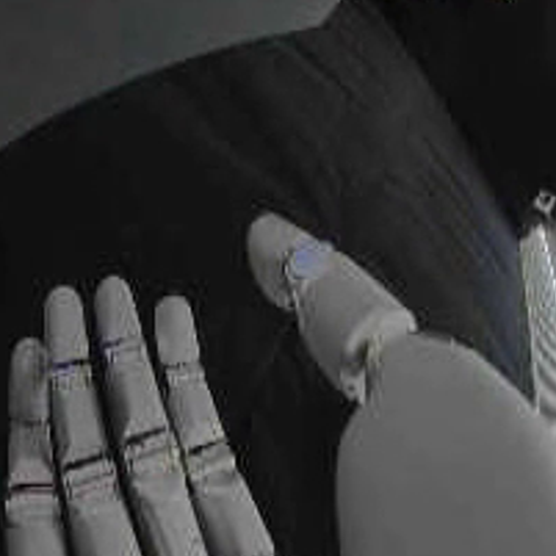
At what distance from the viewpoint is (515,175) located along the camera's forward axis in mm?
2381

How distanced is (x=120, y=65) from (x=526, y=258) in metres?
2.877

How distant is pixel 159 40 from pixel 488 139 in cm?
263.3

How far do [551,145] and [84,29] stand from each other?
2.840 meters

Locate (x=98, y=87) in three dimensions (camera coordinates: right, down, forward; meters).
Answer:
(-0.163, -0.145, 0.310)

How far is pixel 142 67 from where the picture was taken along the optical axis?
35.1 centimetres

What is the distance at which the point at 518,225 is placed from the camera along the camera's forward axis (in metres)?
2.543

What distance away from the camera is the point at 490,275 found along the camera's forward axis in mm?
1808

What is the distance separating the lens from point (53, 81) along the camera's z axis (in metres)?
0.252

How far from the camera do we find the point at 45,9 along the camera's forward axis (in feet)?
0.642

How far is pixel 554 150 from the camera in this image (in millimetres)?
2141

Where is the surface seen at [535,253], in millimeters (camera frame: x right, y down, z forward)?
(1872, -211, 2353)

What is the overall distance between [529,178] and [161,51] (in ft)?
9.168

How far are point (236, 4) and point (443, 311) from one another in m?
1.166

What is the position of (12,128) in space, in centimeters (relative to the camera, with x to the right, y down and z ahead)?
(-20.1, -9.9, 24.0)

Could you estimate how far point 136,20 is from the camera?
0.291m

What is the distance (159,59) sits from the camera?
36.8 cm
